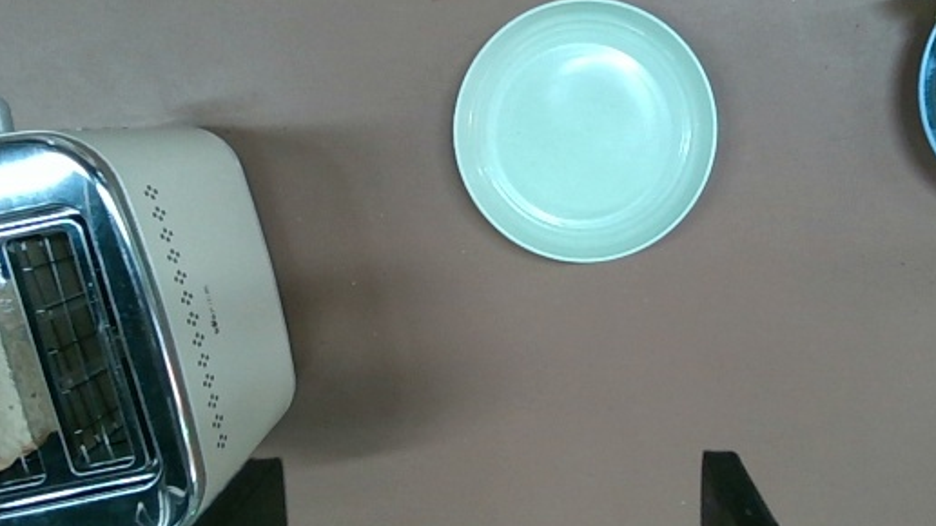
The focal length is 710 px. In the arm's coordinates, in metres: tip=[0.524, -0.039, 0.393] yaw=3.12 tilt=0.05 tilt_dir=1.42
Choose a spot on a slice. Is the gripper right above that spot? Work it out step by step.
Slice: pixel (6, 418)
Where the gripper would land: (533, 213)
Offset right in the image ≈ -0.283 m
Offset up in the image ≈ -0.078 m
Image right, in the arm's axes = (cos(yaw), sin(yaw)) = (cos(3.12), sin(3.12)) = (-1.000, 0.022)
Image up, in the arm's axes = (-sin(yaw), cos(yaw)) = (-0.022, -1.000)
Move = offset right * image right + offset up * image up = -0.283 * (-1.000, 0.022) + (-0.078) * (-0.022, -1.000) = (0.285, 0.072) m
Target = tip + move = (0.524, -0.039) + (0.285, 0.072) = (0.809, 0.033) m
Distance to move = sqrt(0.285^2 + 0.072^2) = 0.294 m
Lined up (within 0.02 m)? 0.294 >= 0.02, so no
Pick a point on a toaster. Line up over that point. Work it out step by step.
Toaster: pixel (120, 233)
Where the gripper would land: (533, 213)
Offset right in the image ≈ -0.220 m
Offset up in the image ≈ 0.020 m (as if seen from straight overhead; perspective puts the point's pixel below the landing spot)
Image right, in the arm's axes = (cos(yaw), sin(yaw)) = (cos(3.12), sin(3.12)) = (-1.000, 0.022)
Image up, in the arm's axes = (-sin(yaw), cos(yaw)) = (-0.022, -1.000)
Move = offset right * image right + offset up * image up = -0.220 * (-1.000, 0.022) + 0.020 * (-0.022, -1.000) = (0.220, -0.025) m
Target = tip + move = (0.524, -0.039) + (0.220, -0.025) = (0.744, -0.064) m
Distance to move = sqrt(0.220^2 + (-0.025)^2) = 0.221 m
Lined up before moving (within 0.02 m)? 0.221 >= 0.02, so no
